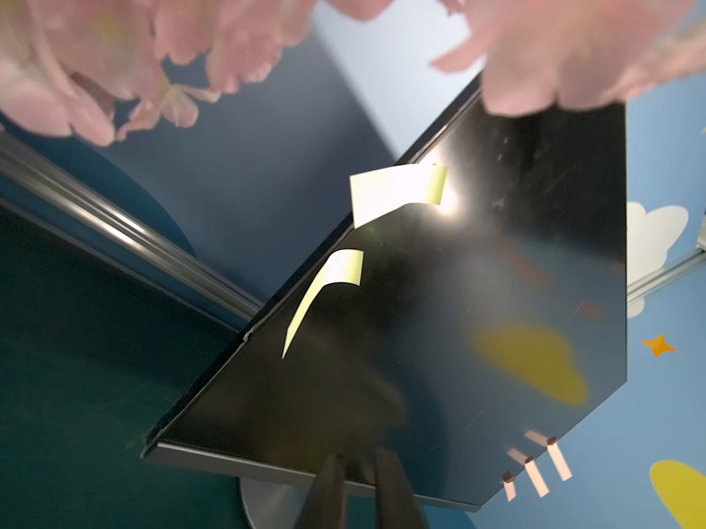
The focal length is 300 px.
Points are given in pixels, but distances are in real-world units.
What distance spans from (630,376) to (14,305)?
3.697ft

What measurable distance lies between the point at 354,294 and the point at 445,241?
0.066 metres

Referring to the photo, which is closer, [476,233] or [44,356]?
[476,233]

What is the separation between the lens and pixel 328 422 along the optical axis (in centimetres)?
23.2

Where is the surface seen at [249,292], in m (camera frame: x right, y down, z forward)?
(-0.188, 0.051, 0.546)

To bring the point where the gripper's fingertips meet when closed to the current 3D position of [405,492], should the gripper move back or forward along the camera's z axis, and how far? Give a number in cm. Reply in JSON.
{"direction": "back", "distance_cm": 2.1}

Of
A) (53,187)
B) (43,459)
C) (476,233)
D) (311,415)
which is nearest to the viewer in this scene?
(476,233)

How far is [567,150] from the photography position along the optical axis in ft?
0.629

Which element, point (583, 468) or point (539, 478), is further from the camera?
point (583, 468)

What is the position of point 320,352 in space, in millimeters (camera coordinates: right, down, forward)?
(-21, 55, 194)

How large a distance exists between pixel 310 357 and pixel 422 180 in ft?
0.405

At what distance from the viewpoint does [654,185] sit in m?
0.561

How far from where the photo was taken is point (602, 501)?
601 mm

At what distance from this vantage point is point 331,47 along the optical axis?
0.381 metres

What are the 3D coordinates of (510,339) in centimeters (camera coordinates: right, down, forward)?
(15.2, 6.9, 27.6)

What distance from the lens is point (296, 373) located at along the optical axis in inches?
7.68

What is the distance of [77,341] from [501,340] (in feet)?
1.549

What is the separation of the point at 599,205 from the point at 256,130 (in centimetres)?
39.0

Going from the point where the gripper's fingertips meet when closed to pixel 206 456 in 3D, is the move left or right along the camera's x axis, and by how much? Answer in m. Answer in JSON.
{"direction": "left", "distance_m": 0.102}

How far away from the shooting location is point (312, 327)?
18.2cm

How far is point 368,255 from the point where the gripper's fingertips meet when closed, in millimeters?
103

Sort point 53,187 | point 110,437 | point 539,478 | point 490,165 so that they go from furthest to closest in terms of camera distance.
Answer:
point 539,478 > point 53,187 > point 110,437 > point 490,165

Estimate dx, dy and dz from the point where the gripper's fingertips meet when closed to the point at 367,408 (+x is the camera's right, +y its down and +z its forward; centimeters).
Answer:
(0.9, 5.6, 15.0)

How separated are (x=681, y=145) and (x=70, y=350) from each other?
965 millimetres

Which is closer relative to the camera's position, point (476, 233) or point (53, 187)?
point (476, 233)

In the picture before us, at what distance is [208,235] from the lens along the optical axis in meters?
0.478

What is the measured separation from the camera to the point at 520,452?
454mm
